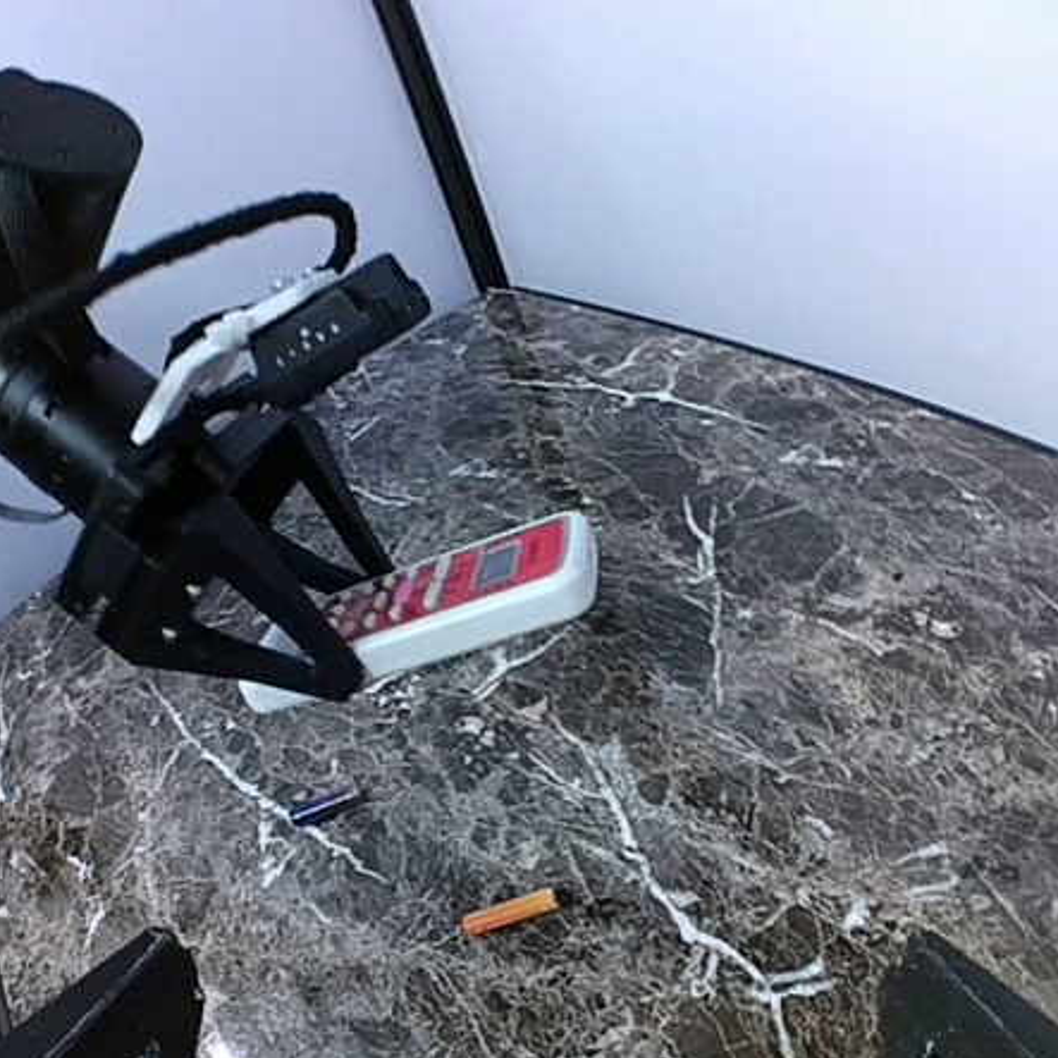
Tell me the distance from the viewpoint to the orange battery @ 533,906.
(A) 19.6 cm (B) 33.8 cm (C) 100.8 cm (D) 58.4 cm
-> (B)
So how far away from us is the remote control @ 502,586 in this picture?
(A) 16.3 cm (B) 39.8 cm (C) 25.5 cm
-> (C)
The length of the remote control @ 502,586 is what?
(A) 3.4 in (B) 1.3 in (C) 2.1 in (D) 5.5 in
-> (A)
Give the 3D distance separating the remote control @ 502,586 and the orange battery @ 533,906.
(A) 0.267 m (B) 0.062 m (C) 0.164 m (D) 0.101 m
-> (C)
